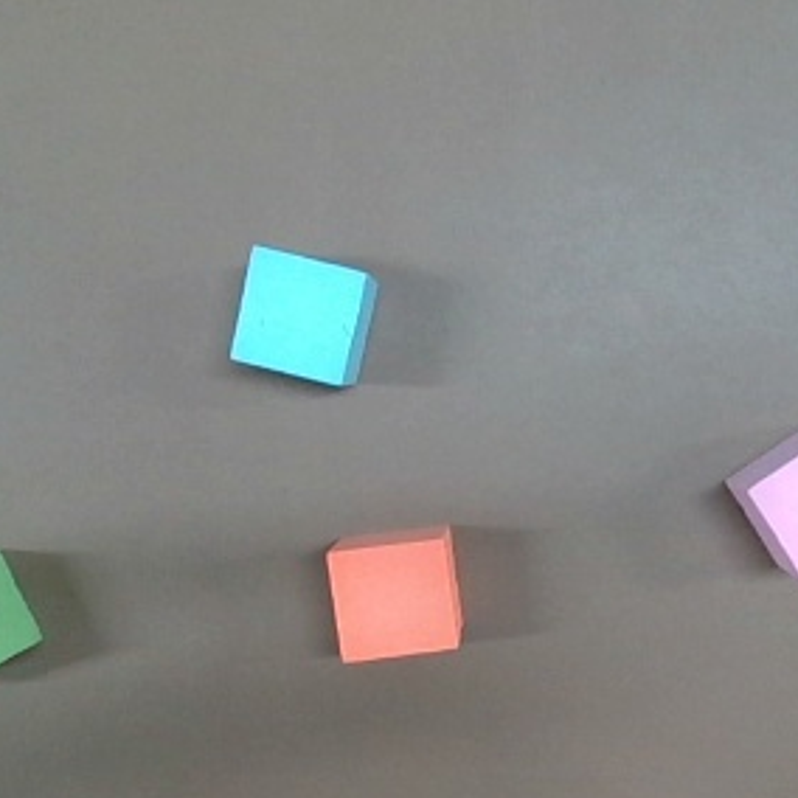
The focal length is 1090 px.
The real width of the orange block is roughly 6.4 cm.
